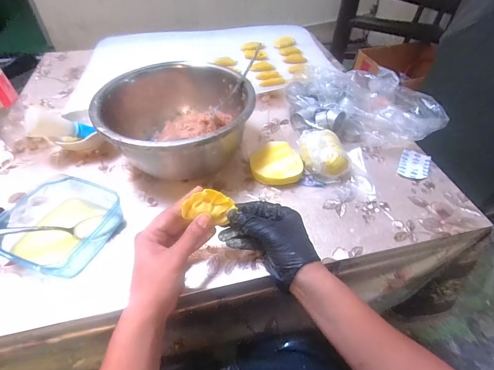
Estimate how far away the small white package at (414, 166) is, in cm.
52.1
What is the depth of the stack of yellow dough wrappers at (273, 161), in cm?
50.9
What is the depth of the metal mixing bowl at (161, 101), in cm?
50.2
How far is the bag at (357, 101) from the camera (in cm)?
58.5
